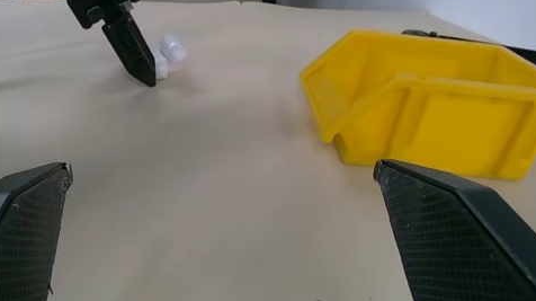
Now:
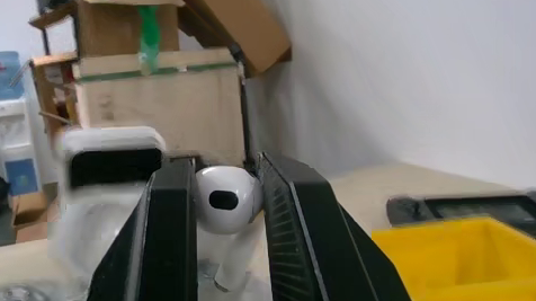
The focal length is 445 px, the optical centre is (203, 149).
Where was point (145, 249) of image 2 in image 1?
on the gripper
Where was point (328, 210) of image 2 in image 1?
on the gripper
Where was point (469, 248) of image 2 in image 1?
[469, 72]
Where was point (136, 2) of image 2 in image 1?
out of view
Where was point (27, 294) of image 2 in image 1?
moved
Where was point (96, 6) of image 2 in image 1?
out of view
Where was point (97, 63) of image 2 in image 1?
out of view
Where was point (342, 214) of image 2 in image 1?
on the gripper
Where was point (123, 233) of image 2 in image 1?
on the gripper
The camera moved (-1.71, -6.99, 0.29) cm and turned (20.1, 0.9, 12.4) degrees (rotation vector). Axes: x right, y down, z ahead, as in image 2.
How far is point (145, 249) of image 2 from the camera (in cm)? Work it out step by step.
In image 1: it moves with the camera, so can't triangulate
Depth ≈ 6.6 cm
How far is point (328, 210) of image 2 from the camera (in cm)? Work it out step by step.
In image 1: it moves with the camera, so can't triangulate
Depth ≈ 7.2 cm
